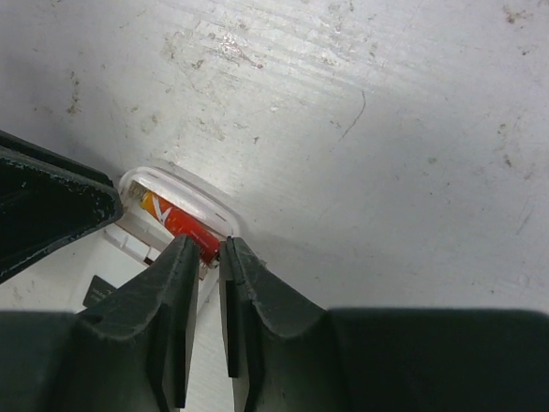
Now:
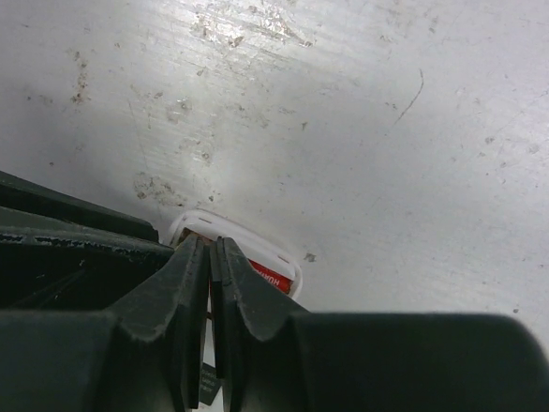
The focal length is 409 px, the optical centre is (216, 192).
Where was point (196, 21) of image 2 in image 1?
[165, 46]
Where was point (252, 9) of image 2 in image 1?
[212, 36]
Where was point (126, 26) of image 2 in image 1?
[111, 51]
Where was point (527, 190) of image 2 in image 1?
[474, 212]
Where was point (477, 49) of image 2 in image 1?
[416, 72]
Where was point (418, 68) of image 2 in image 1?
[360, 89]
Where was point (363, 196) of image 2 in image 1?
[310, 208]
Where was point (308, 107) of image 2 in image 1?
[260, 123]
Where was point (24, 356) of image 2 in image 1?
on the gripper
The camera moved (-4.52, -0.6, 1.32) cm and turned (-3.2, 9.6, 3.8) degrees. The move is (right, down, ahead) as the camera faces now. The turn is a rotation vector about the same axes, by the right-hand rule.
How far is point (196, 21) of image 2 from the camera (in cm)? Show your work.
Match in image 1: (165, 46)
Lens distortion: small
Corrected for the turn = (165, 46) rotated by (3.2, -9.6, -3.8) degrees = (80, 20)
Parallax in x = 80 - 196 = -116 px
Pixels from centre = 80 - 216 = -136 px
Depth = (focal length × move right - pixels from centre × move ahead) / parallax = (409 × (-4.52) - (-136) × 1.32) / (-116) = (-1848.68 - (-179.52)) / (-116) = -1669.16 / (-116) = 14.4 cm
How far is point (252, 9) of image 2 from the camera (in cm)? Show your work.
Match in image 1: (212, 36)
Lens distortion: small
Corrected for the turn = (212, 36) rotated by (3.2, -9.6, -3.8) degrees = (130, 9)
Parallax in x = 130 - 252 = -122 px
Pixels from centre = 130 - 216 = -86 px
Depth = (focal length × move right - pixels from centre × move ahead) / parallax = (409 × (-4.52) - (-86) × 1.32) / (-122) = (-1848.68 - (-113.52)) / (-122) = -1735.16 / (-122) = 14.2 cm
